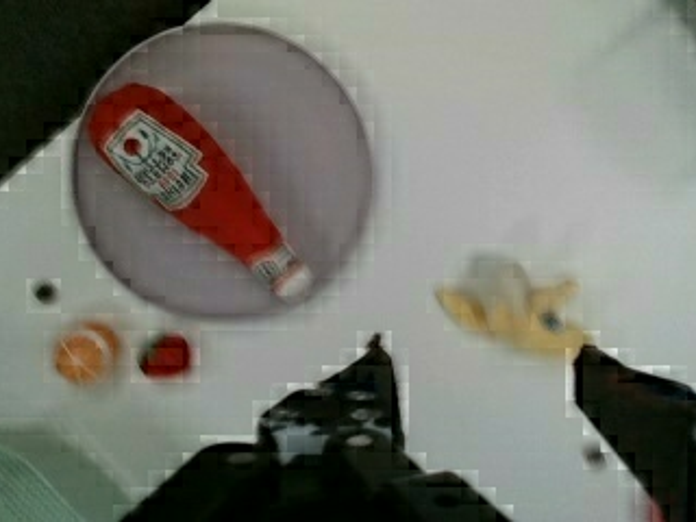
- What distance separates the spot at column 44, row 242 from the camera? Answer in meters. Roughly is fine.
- About 0.56 m.
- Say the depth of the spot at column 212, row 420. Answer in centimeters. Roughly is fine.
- About 57 cm.
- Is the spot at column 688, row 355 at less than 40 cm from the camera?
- No
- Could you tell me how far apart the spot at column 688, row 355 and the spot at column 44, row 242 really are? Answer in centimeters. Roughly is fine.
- Just about 56 cm.
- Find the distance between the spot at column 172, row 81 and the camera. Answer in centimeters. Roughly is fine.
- I'd say 56 cm.
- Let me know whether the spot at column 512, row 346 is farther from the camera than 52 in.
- No
